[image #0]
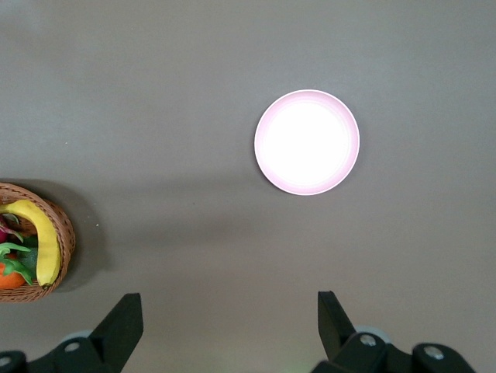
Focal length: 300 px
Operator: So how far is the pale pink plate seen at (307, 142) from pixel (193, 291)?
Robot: 15.8 inches
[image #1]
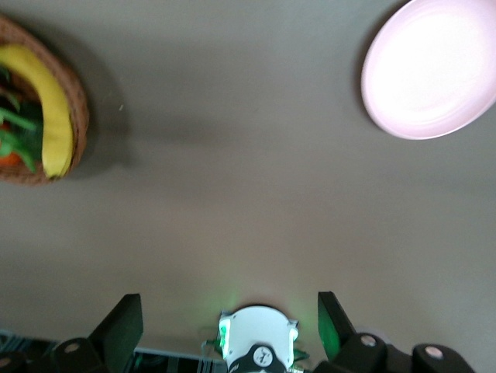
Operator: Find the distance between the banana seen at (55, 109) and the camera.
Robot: 15.6 inches
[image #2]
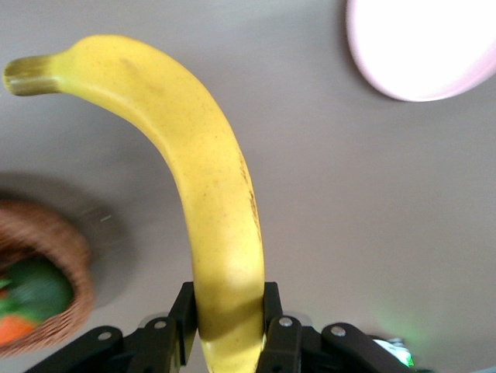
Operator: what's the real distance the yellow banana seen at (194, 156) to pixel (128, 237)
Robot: 13.7 inches
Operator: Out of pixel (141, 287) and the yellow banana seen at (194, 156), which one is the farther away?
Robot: Pixel (141, 287)
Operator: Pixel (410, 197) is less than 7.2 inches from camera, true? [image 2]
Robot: No
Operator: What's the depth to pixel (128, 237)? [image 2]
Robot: 16.7 inches
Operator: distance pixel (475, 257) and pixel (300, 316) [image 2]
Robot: 12.5 inches
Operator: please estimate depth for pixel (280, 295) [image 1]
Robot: 26.4 inches
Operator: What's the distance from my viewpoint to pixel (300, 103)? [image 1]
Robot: 18.1 inches
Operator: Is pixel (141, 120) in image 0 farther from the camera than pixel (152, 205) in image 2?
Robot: Yes
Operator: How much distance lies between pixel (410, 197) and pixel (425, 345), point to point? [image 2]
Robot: 15.4 inches
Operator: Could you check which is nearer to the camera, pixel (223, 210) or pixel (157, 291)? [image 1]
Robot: Pixel (223, 210)
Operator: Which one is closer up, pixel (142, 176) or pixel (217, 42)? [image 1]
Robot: Pixel (217, 42)
